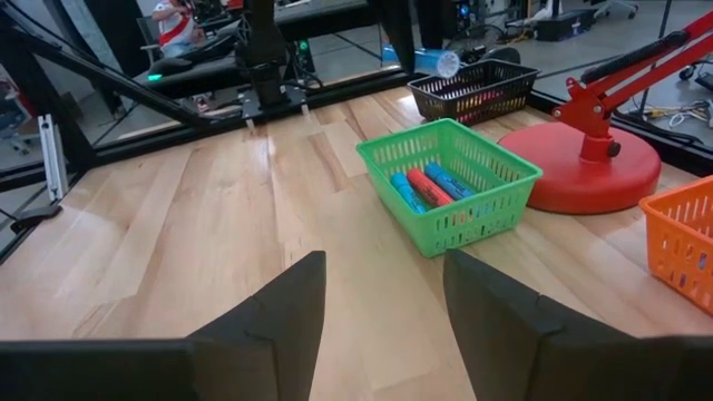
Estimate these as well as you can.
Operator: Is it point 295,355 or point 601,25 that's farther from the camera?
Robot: point 601,25
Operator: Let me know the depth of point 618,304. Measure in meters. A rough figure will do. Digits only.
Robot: 0.24
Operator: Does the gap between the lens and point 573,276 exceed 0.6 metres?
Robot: No
